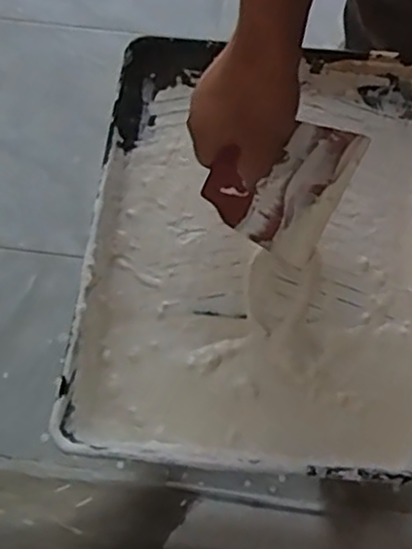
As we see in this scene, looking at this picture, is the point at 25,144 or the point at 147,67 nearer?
the point at 147,67

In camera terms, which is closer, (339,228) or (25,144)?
(339,228)

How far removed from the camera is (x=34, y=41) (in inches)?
44.63

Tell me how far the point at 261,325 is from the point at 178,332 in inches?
2.74

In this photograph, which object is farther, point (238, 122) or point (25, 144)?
point (25, 144)

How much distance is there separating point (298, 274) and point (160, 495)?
427 millimetres

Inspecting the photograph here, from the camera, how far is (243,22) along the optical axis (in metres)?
0.437

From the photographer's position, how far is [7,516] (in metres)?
0.650

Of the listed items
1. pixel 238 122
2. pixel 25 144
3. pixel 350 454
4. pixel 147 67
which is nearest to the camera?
pixel 238 122

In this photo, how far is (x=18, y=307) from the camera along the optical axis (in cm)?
108.1

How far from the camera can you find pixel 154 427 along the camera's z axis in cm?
56.3

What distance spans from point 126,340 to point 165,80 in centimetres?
23.2

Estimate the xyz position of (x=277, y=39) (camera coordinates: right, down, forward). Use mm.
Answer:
(46, -153, 427)

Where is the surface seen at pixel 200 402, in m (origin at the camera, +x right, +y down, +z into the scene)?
(-0.003, 0.103, 0.562)

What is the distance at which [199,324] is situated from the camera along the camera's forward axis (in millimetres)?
576

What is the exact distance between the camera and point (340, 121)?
58.7 centimetres

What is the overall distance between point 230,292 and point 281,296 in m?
0.044

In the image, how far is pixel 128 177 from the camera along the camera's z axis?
0.593 m

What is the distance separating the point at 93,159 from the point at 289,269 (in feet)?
2.035

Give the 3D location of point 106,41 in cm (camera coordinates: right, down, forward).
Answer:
(-16.3, -39.0, 113.4)

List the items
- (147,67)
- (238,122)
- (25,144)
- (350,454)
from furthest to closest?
(25,144) → (147,67) → (350,454) → (238,122)

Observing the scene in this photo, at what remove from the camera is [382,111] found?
57.9 centimetres

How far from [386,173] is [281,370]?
0.192m
